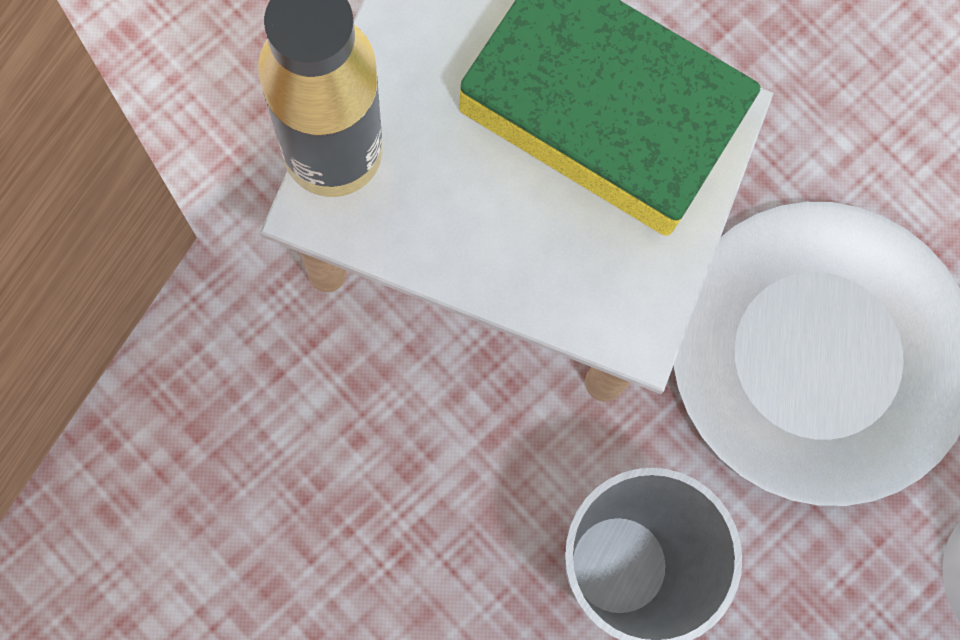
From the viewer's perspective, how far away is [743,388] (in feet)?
2.266

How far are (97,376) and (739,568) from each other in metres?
0.314

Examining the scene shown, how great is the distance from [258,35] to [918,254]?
34.9 cm

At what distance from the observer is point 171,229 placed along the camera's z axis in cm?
65.2

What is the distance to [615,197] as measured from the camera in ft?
1.952

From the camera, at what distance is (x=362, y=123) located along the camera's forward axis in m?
0.533

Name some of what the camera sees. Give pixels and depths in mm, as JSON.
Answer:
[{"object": "sponge", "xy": [609, 102], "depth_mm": 584}, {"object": "plate", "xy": [824, 354], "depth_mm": 696}]

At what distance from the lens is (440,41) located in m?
0.619

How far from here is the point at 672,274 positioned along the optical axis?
60.2 centimetres

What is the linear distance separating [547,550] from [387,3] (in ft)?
0.868

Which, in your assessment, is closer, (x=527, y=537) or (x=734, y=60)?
(x=527, y=537)

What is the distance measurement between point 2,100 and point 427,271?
0.698 ft

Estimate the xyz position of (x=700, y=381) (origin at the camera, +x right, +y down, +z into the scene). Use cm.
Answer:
(10.6, 3.0, 68.1)

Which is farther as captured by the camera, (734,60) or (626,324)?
(734,60)

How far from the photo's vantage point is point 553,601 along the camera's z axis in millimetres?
670

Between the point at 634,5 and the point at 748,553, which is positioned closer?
the point at 748,553

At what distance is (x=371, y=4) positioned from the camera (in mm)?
622

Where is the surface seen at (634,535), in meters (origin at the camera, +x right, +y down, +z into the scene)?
(0.074, 0.103, 0.674)
